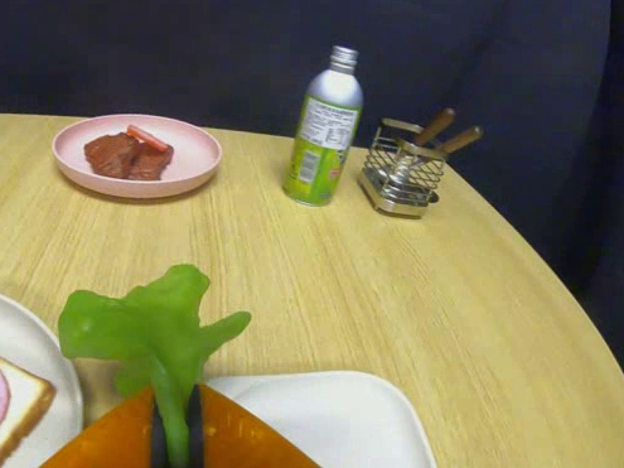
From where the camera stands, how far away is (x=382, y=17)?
63.5 centimetres

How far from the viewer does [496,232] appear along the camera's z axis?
0.570 m

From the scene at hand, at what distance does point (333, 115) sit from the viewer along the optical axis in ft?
1.377

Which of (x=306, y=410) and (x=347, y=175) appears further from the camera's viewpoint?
(x=347, y=175)

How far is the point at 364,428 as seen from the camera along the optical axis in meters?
0.225

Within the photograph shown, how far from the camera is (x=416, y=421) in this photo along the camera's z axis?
22.3 cm

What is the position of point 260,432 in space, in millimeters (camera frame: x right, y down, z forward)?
(-11, 67, 109)

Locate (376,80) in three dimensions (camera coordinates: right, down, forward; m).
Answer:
(0.136, -0.316, 0.713)

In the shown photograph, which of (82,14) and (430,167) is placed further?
(82,14)

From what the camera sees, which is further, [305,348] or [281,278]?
[281,278]

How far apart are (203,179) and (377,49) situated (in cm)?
46.0

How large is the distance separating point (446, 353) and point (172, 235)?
0.903 ft

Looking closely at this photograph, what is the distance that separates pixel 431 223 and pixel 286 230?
21.4 centimetres

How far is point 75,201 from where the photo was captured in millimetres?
367

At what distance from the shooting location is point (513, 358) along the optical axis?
13.32 inches

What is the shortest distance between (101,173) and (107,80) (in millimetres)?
367

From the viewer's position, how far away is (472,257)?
1.591 ft

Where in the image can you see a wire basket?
[406,170]

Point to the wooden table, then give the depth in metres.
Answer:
(434,295), 0.395 metres

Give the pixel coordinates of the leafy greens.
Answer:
(149, 328)
